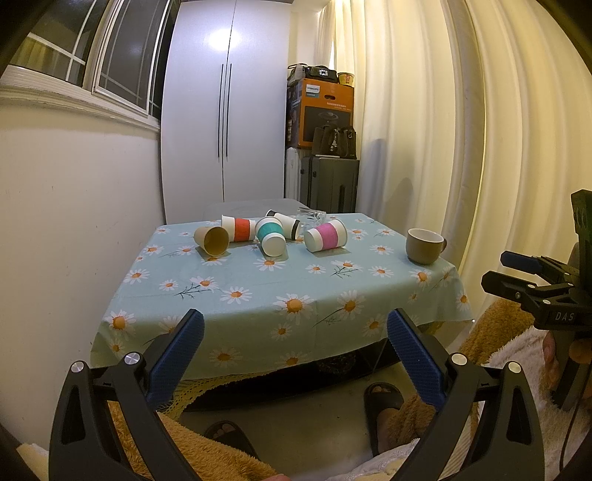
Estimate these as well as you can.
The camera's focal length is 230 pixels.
<question>Does nudging the plain brown cup at (x=424, y=246) on its left side, as the camera sees it, move it closer or farther, relative to the teal-banded cup at (x=270, y=231)?</question>
<answer>Farther</answer>
<question>If this image were projected onto a thin screen and watched from behind the screen, would the teal-banded cup at (x=270, y=231) appear to the right or left of the plain brown cup at (x=424, y=246)?</question>
<answer>Right</answer>
